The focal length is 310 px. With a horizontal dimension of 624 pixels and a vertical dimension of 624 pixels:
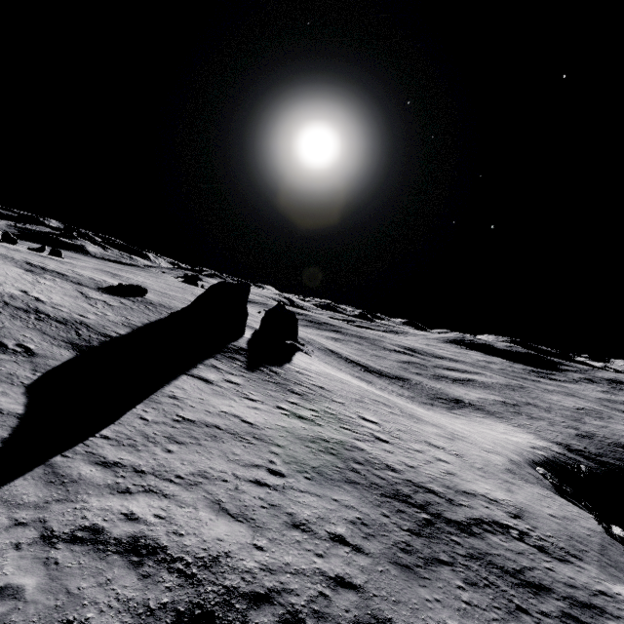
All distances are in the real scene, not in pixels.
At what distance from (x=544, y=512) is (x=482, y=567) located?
8.68 metres

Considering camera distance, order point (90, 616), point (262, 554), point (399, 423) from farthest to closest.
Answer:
point (399, 423)
point (262, 554)
point (90, 616)

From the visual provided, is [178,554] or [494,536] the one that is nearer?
[178,554]

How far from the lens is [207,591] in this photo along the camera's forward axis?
6.84 m

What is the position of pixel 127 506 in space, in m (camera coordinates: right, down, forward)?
(-5.08, 5.35, 8.59)

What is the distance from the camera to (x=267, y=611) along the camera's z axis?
690cm

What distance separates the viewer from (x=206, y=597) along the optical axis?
22.3ft

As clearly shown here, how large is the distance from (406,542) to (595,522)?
15.3 m

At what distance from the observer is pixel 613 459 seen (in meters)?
56.4

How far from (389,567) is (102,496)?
27.8 ft

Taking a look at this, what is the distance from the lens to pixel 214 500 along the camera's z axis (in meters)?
9.75

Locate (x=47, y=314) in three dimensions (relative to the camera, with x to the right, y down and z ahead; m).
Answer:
(-17.26, 0.16, 20.34)

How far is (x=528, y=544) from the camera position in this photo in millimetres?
12648

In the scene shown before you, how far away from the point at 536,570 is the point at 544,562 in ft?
3.35

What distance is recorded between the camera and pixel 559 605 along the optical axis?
32.3 ft

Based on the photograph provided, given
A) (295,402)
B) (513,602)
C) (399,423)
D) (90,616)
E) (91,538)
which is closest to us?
(90,616)

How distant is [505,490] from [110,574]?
18.9 metres

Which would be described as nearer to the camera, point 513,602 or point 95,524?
point 95,524

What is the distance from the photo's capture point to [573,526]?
1555cm

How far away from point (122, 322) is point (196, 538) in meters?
21.5

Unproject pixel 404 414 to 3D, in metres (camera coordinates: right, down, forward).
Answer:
(8.34, 9.31, 28.23)

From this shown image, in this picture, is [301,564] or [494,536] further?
[494,536]

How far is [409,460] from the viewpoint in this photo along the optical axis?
1695cm
